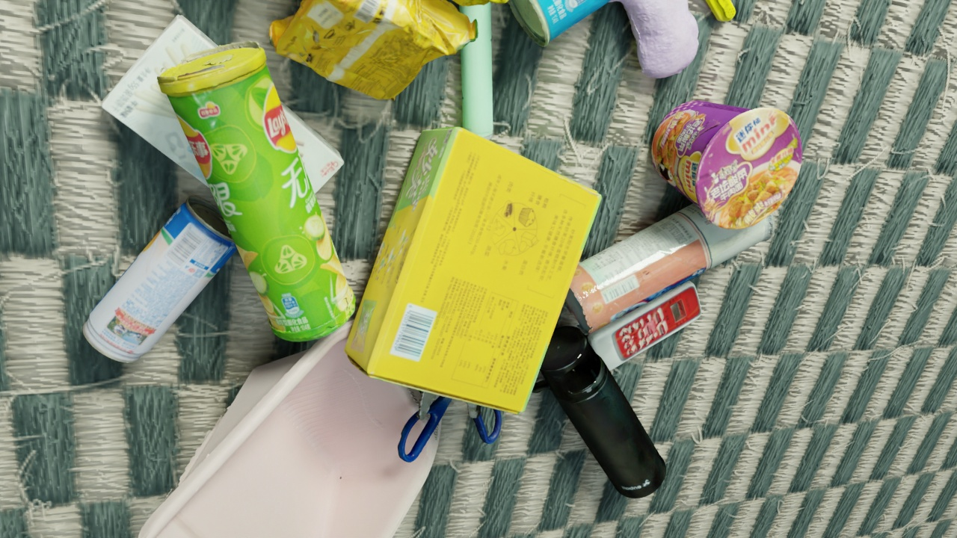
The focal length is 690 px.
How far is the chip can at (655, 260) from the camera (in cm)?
69.1
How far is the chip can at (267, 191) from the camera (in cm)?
50.5
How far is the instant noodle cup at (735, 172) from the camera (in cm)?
64.1
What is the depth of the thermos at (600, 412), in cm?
77.1
